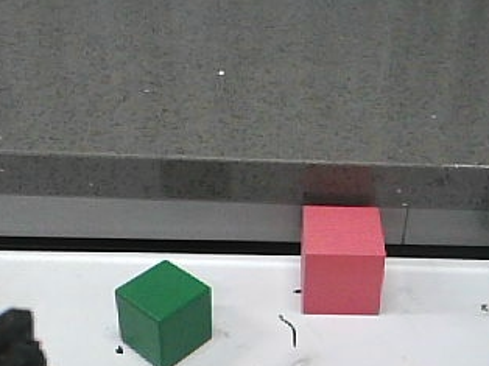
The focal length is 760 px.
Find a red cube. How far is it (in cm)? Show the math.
Position in the image: (341, 237)
Endpoints: (344, 207), (344, 313)
Apparent size = 313 − 207 = 106 px
True size ≈ 8.1 cm
Distance = focal length × true size / apparent size = 760 × 8.1 / 106 = 58.1 cm
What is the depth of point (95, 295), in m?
0.59
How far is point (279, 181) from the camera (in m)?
0.60
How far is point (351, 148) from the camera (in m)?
0.60
